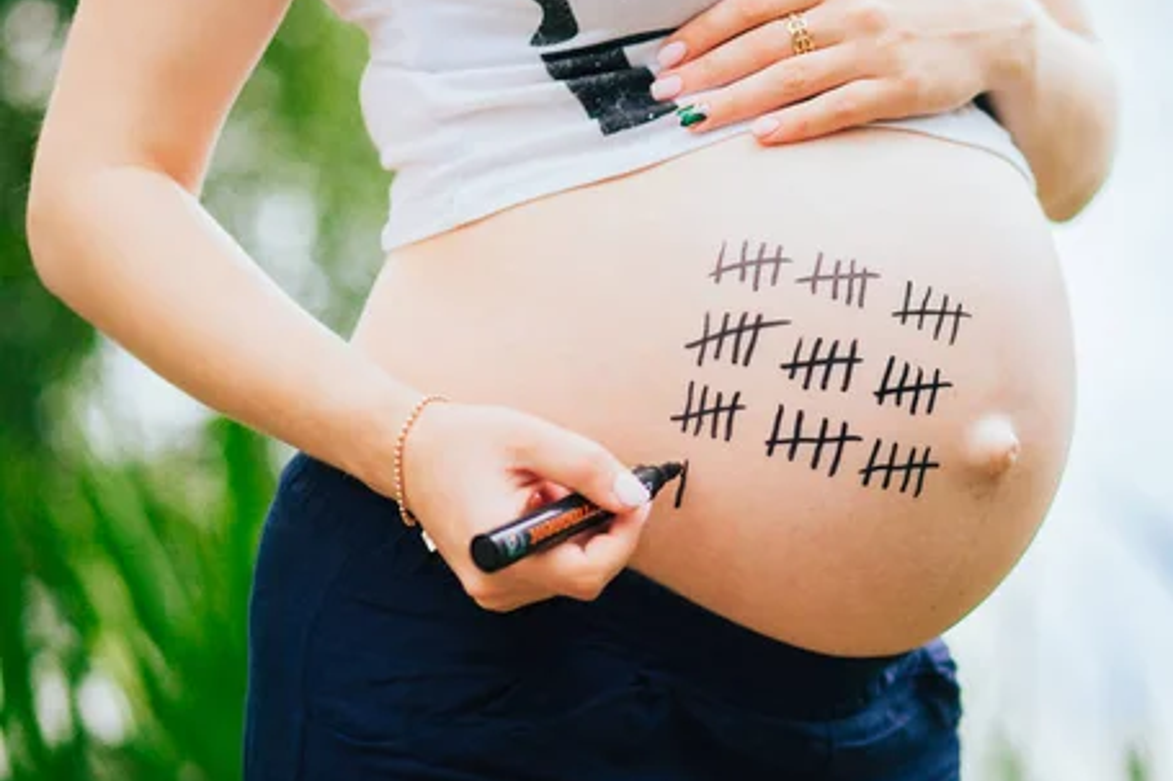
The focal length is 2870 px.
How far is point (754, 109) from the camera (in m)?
1.65
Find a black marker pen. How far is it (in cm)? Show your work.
Pixel: (555, 524)
Opposite edges: (473, 560), (681, 467)
Size in the image = sqrt((681 - 473)^2 + (560 - 467)^2) = 228 px
Actual size ≈ 11.4 cm
Depth = focal length * actual size / size in the image = 2870 * 11.4 / 228 = 143.5 cm
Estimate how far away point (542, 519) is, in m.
1.44
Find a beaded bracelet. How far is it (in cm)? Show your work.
Pixel: (398, 454)
Opposite edges: (403, 521), (418, 400)
Size in the image = sqrt((418 - 403)^2 + (521 - 400)^2) = 122 px
Actual size ≈ 6.7 cm
Depth = focal length * actual size / size in the image = 2870 * 6.7 / 122 = 157.6 cm
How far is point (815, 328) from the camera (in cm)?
161.1
